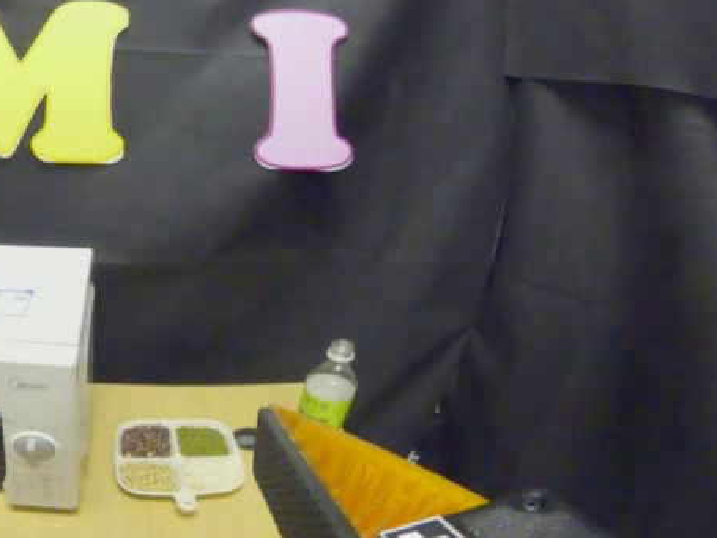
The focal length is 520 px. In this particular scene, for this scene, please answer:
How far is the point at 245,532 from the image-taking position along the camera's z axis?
1.624ft

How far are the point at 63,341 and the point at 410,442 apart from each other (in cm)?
102.7

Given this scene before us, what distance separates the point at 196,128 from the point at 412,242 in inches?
18.23

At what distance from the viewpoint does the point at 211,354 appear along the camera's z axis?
2.885 feet

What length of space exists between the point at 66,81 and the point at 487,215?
834 mm

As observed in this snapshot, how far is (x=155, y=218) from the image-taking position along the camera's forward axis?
2.460 ft

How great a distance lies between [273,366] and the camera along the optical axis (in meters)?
0.945

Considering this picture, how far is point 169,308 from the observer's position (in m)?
0.813

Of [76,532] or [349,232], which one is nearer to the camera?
[76,532]

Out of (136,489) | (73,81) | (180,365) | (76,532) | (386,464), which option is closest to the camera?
(386,464)

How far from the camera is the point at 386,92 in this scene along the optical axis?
85.0 centimetres

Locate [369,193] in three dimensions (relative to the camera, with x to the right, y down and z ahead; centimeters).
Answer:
(2.3, -14.7, 89.5)

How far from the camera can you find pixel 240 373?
0.919m

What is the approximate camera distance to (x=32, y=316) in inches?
15.53

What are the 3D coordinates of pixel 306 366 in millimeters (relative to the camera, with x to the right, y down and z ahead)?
(-92, 213, 976)

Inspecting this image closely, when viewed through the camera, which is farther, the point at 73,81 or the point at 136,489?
the point at 73,81

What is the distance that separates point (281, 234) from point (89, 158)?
350 mm

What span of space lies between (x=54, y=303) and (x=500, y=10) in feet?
3.264

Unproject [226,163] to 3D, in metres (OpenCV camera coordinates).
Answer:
(-0.206, -0.191, 0.770)

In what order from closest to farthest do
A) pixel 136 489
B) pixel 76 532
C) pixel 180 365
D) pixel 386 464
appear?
pixel 386 464 < pixel 76 532 < pixel 136 489 < pixel 180 365

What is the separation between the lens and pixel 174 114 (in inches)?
28.13

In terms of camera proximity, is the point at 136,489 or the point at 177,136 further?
the point at 177,136

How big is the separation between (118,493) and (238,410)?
254 millimetres
